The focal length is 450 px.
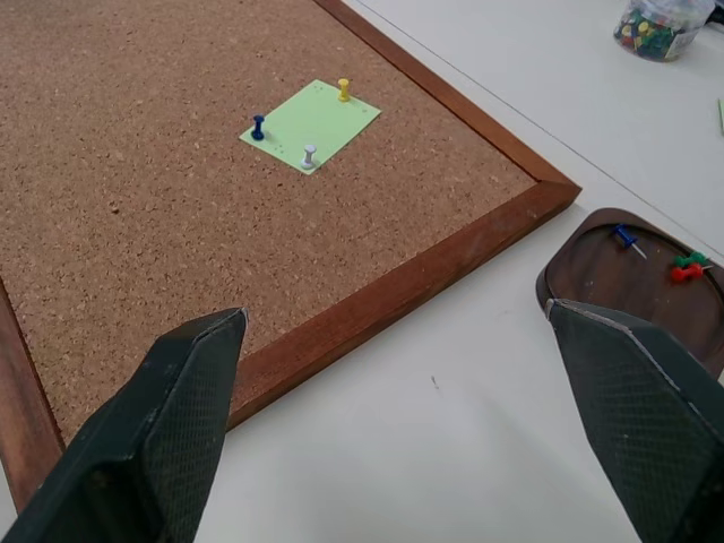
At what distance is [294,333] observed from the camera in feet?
0.610

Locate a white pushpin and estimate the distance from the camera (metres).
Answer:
(308,155), 0.241 metres

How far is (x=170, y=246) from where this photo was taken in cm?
20.5

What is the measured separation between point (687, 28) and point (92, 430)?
463 mm

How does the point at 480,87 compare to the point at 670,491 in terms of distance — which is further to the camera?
the point at 480,87

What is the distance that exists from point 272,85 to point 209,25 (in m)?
0.081

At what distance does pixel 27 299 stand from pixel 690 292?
30.7 cm

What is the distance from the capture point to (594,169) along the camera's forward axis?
28.3cm

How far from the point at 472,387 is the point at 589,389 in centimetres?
10.9

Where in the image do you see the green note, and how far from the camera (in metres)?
(308, 125), 0.260 metres

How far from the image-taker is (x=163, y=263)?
19.9cm

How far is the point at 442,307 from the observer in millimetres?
214

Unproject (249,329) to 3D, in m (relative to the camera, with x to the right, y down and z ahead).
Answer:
(-0.045, 0.024, 0.186)

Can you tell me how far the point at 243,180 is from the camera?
0.232 m

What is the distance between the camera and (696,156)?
299 millimetres

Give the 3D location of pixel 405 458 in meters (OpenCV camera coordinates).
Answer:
(0.019, 0.072, 0.173)

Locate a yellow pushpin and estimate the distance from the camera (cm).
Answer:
(344, 88), 27.1 cm

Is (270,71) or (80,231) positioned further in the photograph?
(270,71)

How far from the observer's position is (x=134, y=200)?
0.217 metres

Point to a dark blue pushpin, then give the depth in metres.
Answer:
(258,127), 0.247 metres

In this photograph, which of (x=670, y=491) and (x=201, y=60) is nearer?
(x=670, y=491)
